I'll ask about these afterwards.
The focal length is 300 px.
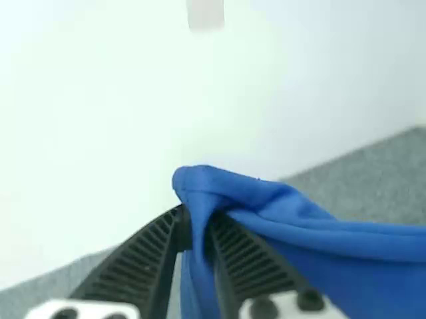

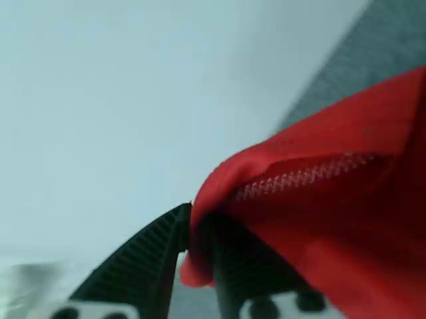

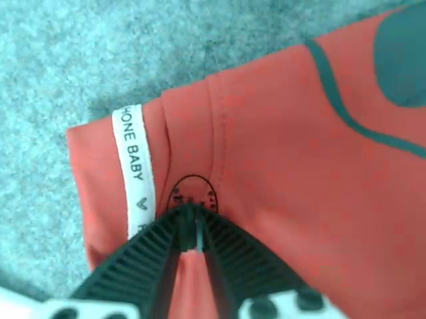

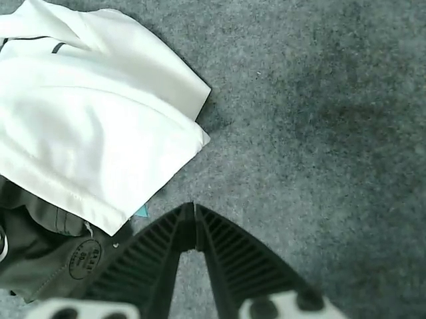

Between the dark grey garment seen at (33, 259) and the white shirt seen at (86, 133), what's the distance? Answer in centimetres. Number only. 10.4
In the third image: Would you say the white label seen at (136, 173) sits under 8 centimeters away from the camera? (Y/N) N
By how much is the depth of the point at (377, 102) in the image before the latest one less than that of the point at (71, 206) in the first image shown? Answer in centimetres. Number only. 41.7
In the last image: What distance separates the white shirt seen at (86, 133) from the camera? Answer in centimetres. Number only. 19.5
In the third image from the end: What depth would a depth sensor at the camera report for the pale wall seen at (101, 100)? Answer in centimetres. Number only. 35.0
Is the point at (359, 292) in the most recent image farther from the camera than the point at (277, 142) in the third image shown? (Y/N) Y
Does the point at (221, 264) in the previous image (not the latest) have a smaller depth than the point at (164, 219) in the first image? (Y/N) Y
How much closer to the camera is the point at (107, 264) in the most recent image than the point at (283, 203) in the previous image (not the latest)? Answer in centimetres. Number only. 2.4
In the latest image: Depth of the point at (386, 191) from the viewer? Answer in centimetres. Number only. 23.4
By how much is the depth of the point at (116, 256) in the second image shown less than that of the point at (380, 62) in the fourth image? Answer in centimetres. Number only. 13.8
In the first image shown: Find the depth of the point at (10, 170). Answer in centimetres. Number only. 46.3
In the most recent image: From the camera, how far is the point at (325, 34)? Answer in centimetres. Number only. 24.1
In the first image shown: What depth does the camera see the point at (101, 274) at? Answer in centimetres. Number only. 8.8
